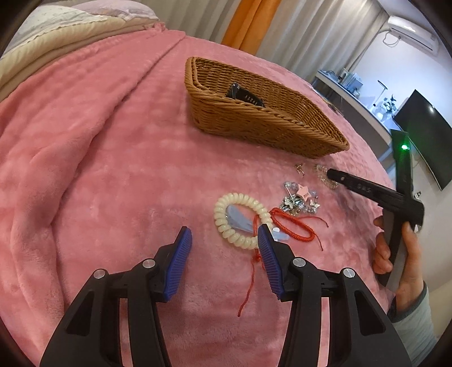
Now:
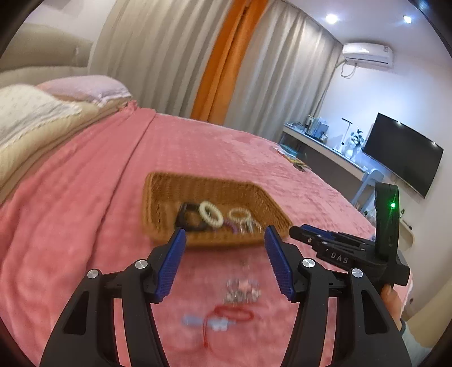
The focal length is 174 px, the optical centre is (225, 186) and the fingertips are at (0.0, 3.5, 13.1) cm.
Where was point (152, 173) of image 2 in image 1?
[196, 56]
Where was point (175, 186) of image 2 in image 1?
[218, 76]
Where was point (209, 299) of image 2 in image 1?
[264, 199]
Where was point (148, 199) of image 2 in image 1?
[193, 70]
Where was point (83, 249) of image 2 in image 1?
[92, 119]
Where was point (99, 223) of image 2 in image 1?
[120, 100]
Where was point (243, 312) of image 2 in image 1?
[301, 226]
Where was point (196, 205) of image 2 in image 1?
[248, 91]
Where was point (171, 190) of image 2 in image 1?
[213, 80]
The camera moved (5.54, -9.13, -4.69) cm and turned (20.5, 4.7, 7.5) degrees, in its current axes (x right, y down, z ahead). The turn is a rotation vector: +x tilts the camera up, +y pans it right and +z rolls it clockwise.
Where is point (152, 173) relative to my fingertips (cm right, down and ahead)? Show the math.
Match in image 1: (196, 56)
Lens distortion: too large to triangulate
Estimated depth ~ 34.2 cm
Right of the camera ~ -15.3 cm
Down from the camera ~ -2.8 cm
From the fingertips = (right, down, depth) - fingertips = (-15.3, -2.8, 34.2) - (0.0, 3.5, 13.1) = (-15.3, -6.3, 21.1) cm
Between the fingers? no
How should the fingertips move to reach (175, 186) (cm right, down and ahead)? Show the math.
Match in image 1: (218, 76)
Lens distortion: too large to triangulate
Estimated depth ~ 37.3 cm
Right of the camera ~ -11.2 cm
Down from the camera ~ 0.0 cm
From the fingertips = (right, down, depth) - fingertips = (-11.2, 0.0, 37.3) - (0.0, 3.5, 13.1) = (-11.2, -3.5, 24.2) cm
Between the fingers? no
